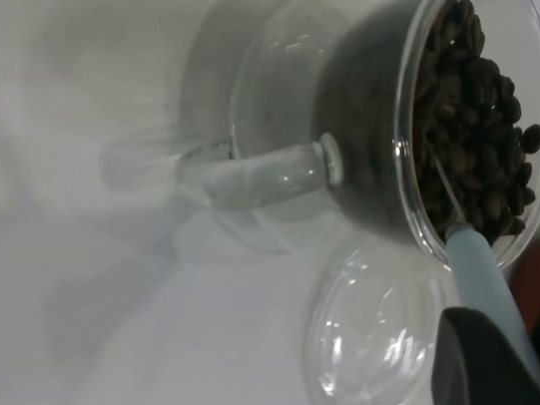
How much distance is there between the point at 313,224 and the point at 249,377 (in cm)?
6.4

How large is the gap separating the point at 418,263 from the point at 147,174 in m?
0.152

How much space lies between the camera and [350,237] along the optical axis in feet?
0.848

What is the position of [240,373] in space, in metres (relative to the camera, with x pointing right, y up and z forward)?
(-0.011, -0.063, 0.225)

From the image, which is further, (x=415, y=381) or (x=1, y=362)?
(x=415, y=381)

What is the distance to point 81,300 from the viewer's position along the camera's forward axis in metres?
0.182

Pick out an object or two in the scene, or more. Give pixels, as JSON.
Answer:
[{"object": "coffee beans", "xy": [473, 119]}, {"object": "blue spoon", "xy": [484, 272]}]

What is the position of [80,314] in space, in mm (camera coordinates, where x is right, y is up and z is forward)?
(-56, -34, 183)

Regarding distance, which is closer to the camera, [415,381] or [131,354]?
[131,354]

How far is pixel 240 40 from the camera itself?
21.2 cm

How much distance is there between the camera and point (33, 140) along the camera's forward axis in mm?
169

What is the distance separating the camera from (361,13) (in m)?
0.251

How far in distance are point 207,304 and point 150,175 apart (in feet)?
0.167

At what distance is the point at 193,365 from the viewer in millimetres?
211

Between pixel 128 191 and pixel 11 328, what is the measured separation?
0.051 m

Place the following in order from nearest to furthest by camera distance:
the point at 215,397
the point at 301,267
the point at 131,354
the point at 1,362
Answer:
the point at 1,362
the point at 131,354
the point at 215,397
the point at 301,267

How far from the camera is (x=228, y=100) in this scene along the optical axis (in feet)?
0.691

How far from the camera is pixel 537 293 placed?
331mm
